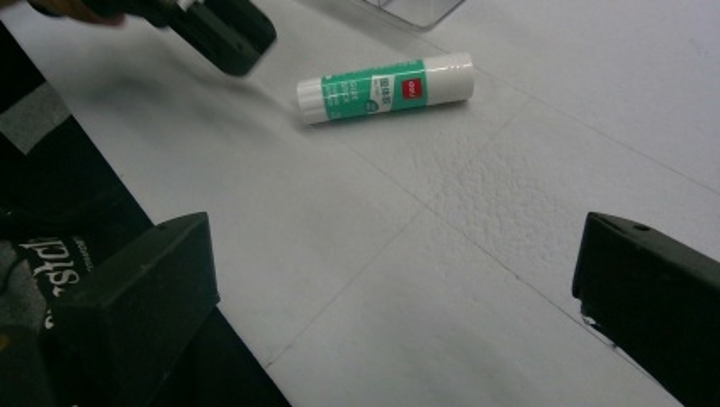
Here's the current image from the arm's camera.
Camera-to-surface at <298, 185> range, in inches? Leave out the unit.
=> 8.1
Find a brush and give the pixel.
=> Brush not found.
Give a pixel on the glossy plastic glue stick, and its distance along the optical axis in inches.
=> <386, 87>, 7.9 inches
